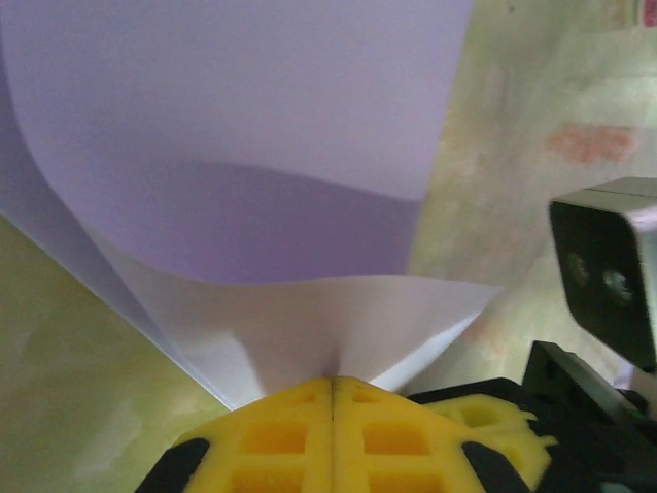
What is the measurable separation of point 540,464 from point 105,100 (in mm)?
118

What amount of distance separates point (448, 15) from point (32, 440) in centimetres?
13.2

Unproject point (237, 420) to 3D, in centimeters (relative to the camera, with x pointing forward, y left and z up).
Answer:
(7.0, 1.6, -3.0)

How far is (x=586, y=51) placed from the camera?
0.184 meters

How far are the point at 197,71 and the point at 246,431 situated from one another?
0.062 meters

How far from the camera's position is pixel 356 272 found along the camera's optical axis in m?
0.111

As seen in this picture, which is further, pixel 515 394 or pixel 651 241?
pixel 515 394

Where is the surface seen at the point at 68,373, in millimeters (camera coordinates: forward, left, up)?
(66, 43, -21)

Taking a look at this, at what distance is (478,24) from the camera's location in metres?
0.121

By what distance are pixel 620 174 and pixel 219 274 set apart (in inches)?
12.28

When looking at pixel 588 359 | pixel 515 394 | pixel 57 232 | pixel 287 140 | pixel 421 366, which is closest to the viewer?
pixel 57 232

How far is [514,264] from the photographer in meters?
0.189

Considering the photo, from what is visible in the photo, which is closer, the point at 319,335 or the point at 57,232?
the point at 57,232

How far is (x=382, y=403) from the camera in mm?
77

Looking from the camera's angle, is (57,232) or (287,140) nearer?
(57,232)

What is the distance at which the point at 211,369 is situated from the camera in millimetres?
85

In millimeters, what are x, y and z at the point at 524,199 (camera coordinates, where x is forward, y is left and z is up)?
(178, -87, 21)

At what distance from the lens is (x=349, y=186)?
0.100 meters

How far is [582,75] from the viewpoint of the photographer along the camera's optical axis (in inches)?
7.40

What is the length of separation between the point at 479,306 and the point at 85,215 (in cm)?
15.4

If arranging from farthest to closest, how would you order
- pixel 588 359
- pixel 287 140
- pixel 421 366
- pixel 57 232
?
pixel 588 359 → pixel 421 366 → pixel 287 140 → pixel 57 232

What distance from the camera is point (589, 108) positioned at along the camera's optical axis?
20.7 cm

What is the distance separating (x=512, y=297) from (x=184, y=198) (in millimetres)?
173
